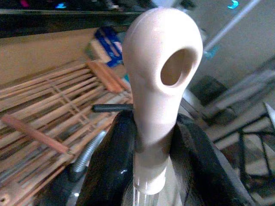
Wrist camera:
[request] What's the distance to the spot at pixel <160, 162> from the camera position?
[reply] 9.3 centimetres
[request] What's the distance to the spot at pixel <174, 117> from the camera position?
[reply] 7.7 centimetres
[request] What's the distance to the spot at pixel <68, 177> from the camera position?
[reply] 53.6 centimetres
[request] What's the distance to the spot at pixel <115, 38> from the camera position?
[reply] 90.1 centimetres
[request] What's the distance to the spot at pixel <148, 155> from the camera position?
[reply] 8.7 centimetres
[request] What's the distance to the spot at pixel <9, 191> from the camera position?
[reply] 35.5 centimetres
